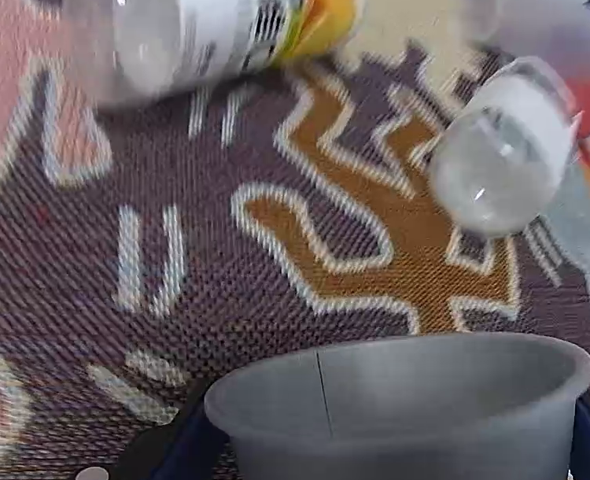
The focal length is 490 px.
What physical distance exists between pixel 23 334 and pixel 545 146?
234mm

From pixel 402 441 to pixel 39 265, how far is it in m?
0.13

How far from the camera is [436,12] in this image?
34.1 cm

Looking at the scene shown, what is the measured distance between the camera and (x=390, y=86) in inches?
10.84

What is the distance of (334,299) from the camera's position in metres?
0.19

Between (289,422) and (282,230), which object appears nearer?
(289,422)

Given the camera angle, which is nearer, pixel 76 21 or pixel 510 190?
pixel 76 21

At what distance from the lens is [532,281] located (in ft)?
0.84

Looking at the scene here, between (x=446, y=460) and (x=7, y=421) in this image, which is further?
(x=7, y=421)

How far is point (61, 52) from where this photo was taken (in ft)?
0.61

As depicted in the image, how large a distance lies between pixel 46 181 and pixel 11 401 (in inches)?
3.06

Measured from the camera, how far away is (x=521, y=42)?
1.182 feet

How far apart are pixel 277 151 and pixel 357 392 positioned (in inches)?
4.59

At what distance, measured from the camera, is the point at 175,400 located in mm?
151

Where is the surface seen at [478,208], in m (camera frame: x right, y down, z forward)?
(0.092, -0.016, 0.232)

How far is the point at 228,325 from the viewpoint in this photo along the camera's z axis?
0.17 metres

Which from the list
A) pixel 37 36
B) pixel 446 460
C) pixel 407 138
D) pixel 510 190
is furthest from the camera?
pixel 407 138

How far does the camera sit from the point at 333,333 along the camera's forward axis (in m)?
0.19

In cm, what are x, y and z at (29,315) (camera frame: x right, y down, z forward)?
(-8.9, 2.3, 14.1)

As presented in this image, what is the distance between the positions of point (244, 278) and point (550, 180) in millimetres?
149

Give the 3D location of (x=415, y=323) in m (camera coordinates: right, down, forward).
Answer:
(0.053, 0.037, 0.207)

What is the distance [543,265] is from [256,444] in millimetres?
246

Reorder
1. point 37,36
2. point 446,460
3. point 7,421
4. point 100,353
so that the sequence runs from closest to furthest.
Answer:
point 446,460
point 7,421
point 100,353
point 37,36
